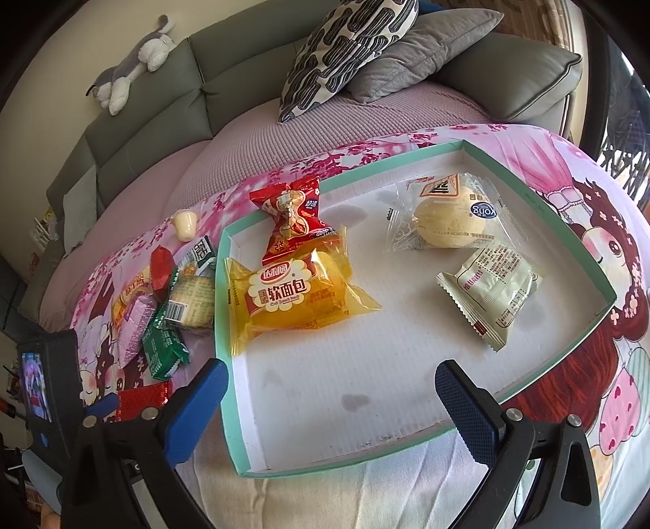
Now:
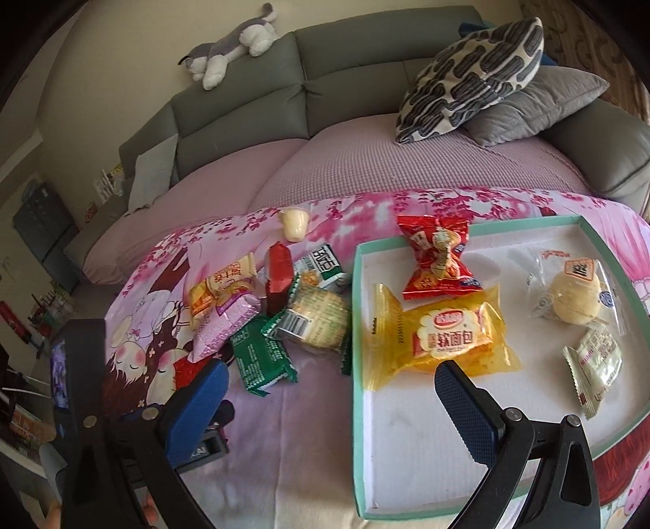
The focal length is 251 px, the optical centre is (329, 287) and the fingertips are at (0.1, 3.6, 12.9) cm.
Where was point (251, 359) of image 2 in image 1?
[153, 350]
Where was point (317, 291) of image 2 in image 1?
[189, 279]
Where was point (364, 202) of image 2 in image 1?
[243, 187]
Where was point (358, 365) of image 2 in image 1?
[222, 335]
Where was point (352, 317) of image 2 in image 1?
[215, 293]
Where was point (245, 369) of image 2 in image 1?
[150, 360]
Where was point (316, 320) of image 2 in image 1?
[190, 304]
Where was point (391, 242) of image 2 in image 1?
[253, 217]
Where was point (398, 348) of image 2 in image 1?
[243, 311]
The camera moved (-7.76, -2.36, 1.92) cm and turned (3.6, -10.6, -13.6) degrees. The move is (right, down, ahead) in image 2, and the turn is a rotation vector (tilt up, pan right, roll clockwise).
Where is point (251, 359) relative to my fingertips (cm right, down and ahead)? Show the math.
In image 1: (153, 350)
Lens distortion: too large to triangulate
Depth by eye ≈ 20.2 cm
Right of the camera ≈ -6.7 cm
Down from the camera ≈ 6.2 cm
From the fingertips = (right, down, depth) − fingertips = (-6.7, 6.2, 20.2) − (0.1, 3.6, 12.9) = (-6.8, 2.6, 7.3) cm
Is that point where the fingertips would close? no
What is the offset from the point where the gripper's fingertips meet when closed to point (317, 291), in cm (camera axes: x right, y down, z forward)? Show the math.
In image 1: (189, 279)
Lens distortion: too large to triangulate
Depth by eye ≈ 21.1 cm
Right of the camera = (x − centre x) × depth / focal length = (317 − 329) × 21.1 / 251 = -1.0 cm
Down from the camera = (y − centre y) × depth / focal length = (291 − 287) × 21.1 / 251 = 0.3 cm
From the fingertips = (right, down, depth) − fingertips = (-1.0, 0.3, 21.1) − (0.1, 3.6, 12.9) = (-1.1, -3.3, 8.2) cm
Is that point where the fingertips would close? no
